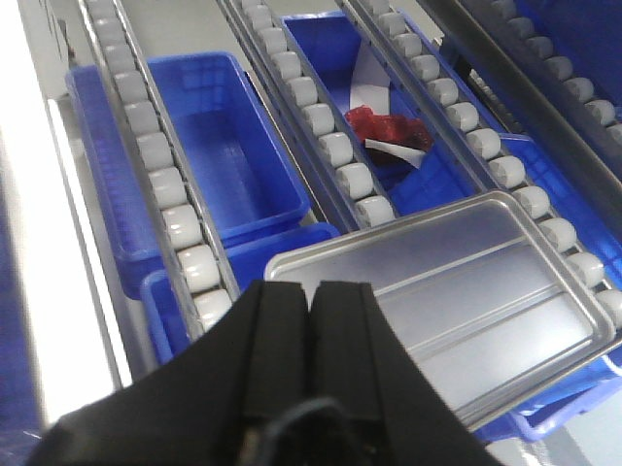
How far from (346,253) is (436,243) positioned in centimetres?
8.3

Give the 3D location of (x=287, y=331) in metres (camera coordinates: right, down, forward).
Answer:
(-0.003, 0.024, 0.097)

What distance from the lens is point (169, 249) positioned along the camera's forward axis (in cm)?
33.3

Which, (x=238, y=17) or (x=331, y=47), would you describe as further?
(x=331, y=47)

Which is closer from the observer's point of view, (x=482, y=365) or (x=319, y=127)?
(x=482, y=365)

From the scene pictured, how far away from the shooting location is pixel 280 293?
0.111 m

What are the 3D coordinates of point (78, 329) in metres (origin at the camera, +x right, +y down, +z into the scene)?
(-0.119, 0.063, 0.258)

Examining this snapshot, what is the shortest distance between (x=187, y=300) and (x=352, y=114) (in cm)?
77.6

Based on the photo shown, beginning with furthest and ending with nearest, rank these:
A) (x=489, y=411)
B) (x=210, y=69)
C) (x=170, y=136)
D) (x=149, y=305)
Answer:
(x=210, y=69) → (x=149, y=305) → (x=170, y=136) → (x=489, y=411)

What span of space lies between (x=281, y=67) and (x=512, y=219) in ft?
0.849

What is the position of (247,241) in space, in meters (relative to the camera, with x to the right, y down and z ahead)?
(-0.086, 0.048, 0.775)

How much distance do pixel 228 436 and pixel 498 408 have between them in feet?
0.925

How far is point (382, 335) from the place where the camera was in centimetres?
9.7

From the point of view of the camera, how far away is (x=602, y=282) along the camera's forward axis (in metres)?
0.417

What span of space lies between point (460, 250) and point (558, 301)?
0.250ft

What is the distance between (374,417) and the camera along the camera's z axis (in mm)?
73

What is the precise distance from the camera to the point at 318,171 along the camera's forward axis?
452 millimetres

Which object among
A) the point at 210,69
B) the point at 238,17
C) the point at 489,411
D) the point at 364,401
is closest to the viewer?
the point at 364,401

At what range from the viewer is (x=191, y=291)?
1.050 ft

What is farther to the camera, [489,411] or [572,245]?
[572,245]

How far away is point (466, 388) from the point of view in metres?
0.305

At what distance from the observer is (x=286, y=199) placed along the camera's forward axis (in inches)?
33.48

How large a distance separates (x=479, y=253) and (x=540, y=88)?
0.234 meters
